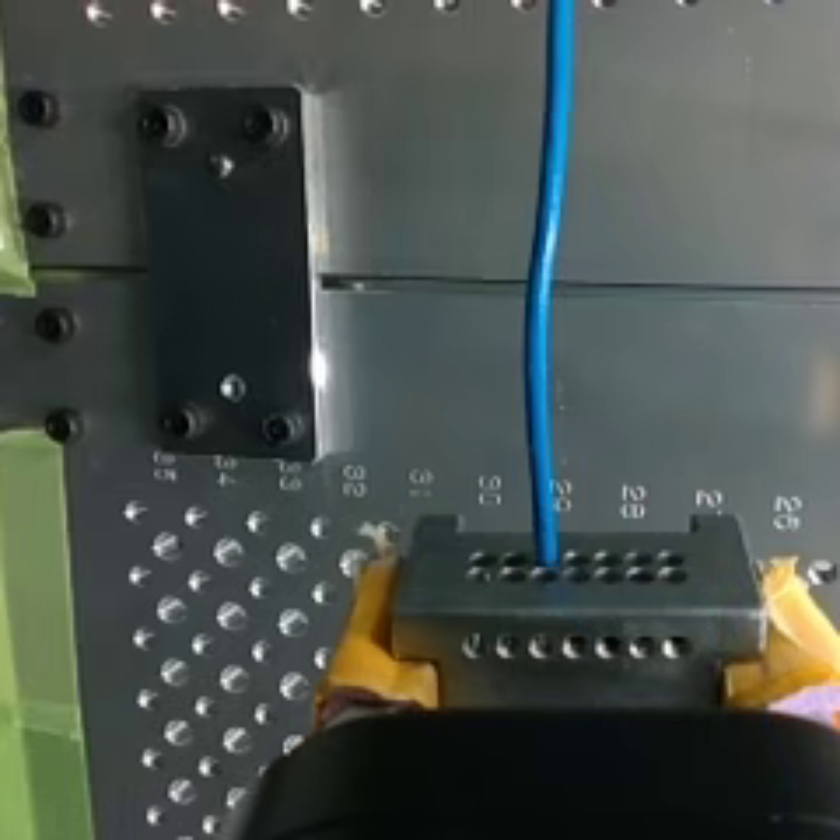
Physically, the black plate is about 98 millimetres in length.
